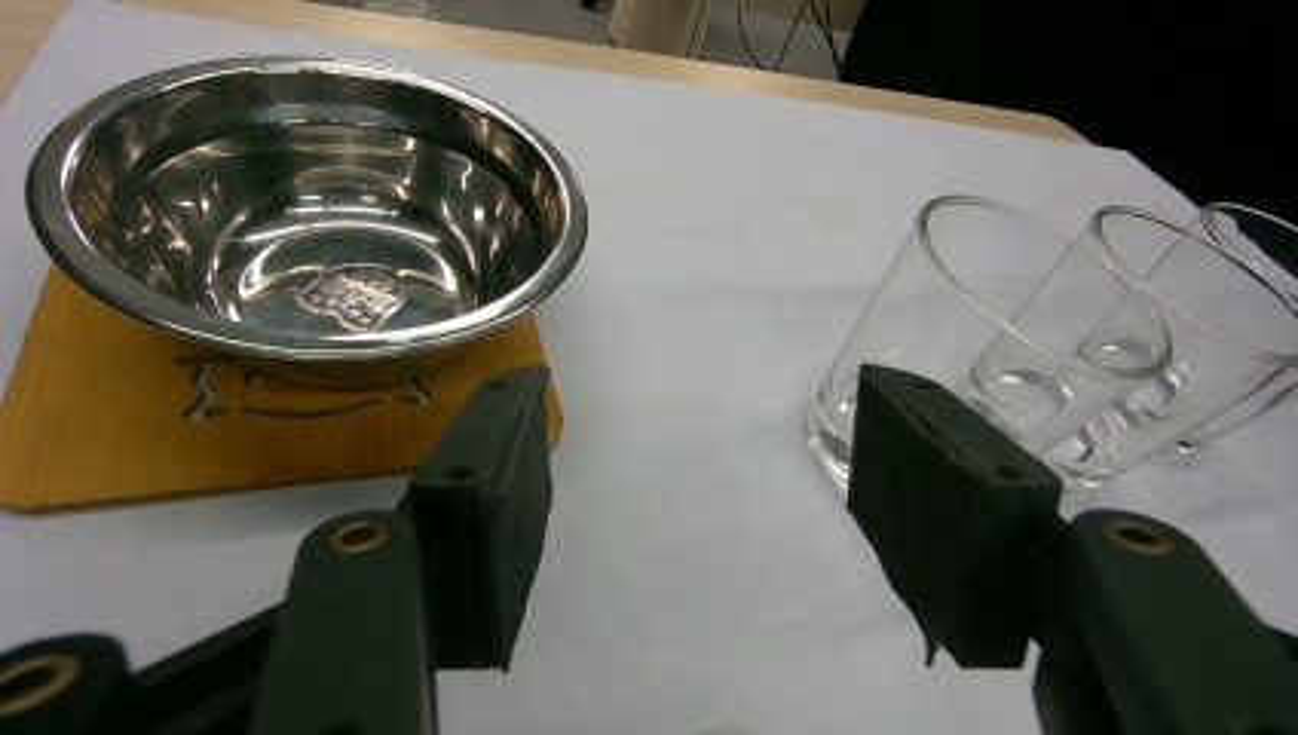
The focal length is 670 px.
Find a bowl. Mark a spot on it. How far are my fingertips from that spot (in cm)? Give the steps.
Where the fingertips would meet: at (703, 412), depth ~ 11.4 cm
Bowl: at (304, 206), depth ~ 22.5 cm
Ahead = object depth - fingertip depth = 22.5 - 11.4 = 11.1 cm
Right of the fingertips ~ -12.6 cm
Down from the fingertips ~ -6.3 cm
Straight-line distance = sqrt(ahead**2 + right**2 + down**2) = sqrt(11.1**2 + (-12.6)**2 + (-6.3)**2) = 17.9 cm
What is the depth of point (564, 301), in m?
0.249
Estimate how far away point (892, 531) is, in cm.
9.0
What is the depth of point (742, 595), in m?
0.188
